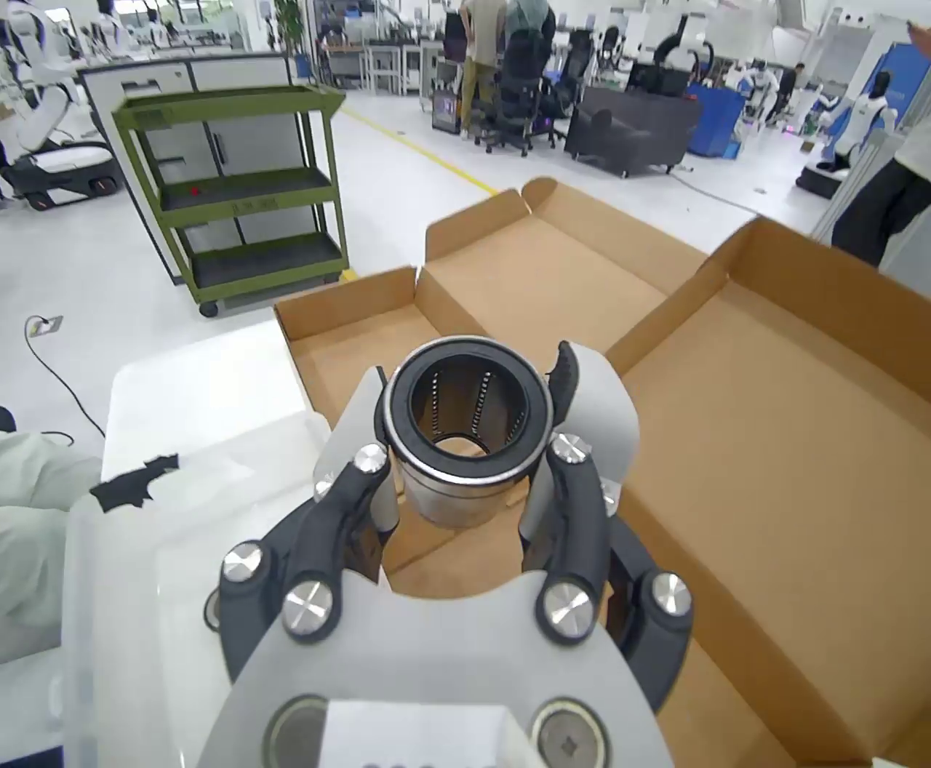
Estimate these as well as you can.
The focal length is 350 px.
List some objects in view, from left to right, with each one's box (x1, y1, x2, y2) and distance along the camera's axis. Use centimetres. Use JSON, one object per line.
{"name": "clear plastic bin", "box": [63, 413, 329, 768], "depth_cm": 23.1}
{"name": "green utility cart", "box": [113, 85, 348, 317], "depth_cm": 131.4}
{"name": "white humanoid robot", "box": [142, 8, 169, 49], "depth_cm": 354.6}
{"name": "brown cardboard box", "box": [276, 180, 703, 575], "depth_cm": 49.7}
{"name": "black office chair", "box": [473, 31, 550, 157], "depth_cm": 295.3}
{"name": "black office chair", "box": [540, 30, 594, 148], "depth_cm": 315.4}
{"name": "black office chair", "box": [598, 25, 620, 71], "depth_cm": 299.5}
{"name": "blue bin", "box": [687, 84, 746, 157], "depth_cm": 307.9}
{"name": "white humanoid robot", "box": [744, 60, 780, 130], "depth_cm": 343.6}

